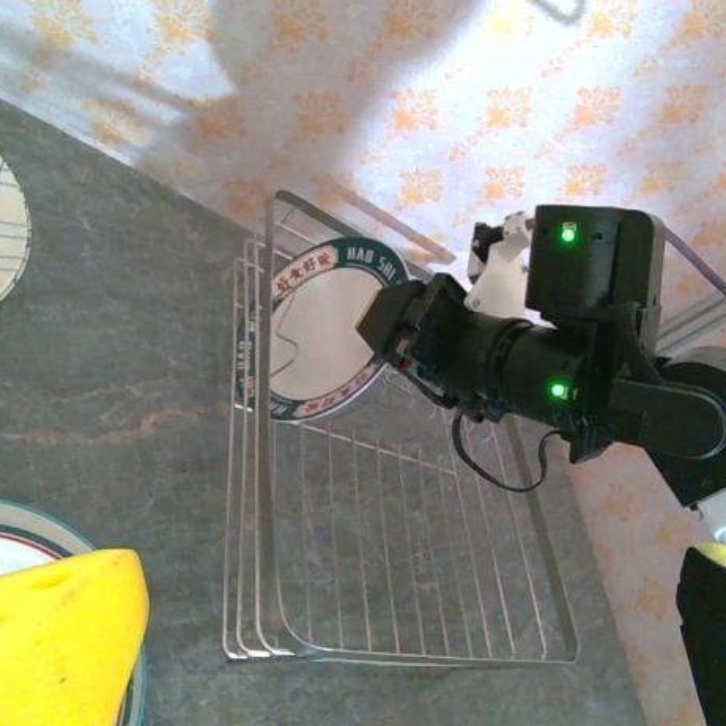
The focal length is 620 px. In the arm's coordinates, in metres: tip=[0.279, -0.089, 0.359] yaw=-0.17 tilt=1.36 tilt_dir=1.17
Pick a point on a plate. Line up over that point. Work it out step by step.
Plate: at (323, 364)
Spot straight below the gripper: left of the image
Gap right in the image ~ 0.139 m
Gap up in the image ~ 0.310 m
Image right, in the arm's axes = (cos(yaw), sin(yaw)) = (cos(-0.17), sin(-0.17)) = (0.986, -0.169)
Image up, in the arm's axes = (-sin(yaw), cos(yaw)) = (0.169, 0.986)
Move = gap right * image right + gap up * image up = 0.139 * (0.986, -0.169) + 0.310 * (0.169, 0.986) = (0.189, 0.282) m
Goal = tip + move = (0.279, -0.089) + (0.189, 0.282) = (0.468, 0.193) m
Distance to move = sqrt(0.189**2 + 0.282**2) = 0.339 m
Lined up already (within 0.02 m)? 0.339 >= 0.02, so no
